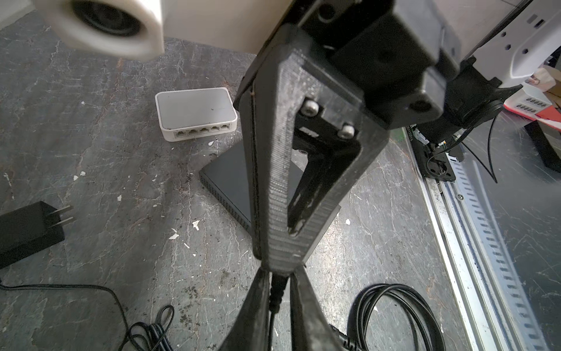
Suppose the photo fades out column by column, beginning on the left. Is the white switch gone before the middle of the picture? yes
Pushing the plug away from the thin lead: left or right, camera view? right
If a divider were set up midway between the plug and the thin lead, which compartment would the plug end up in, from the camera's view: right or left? right
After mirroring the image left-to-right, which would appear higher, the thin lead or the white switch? the white switch
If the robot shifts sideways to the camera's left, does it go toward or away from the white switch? toward
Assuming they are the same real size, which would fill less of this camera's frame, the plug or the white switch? the white switch
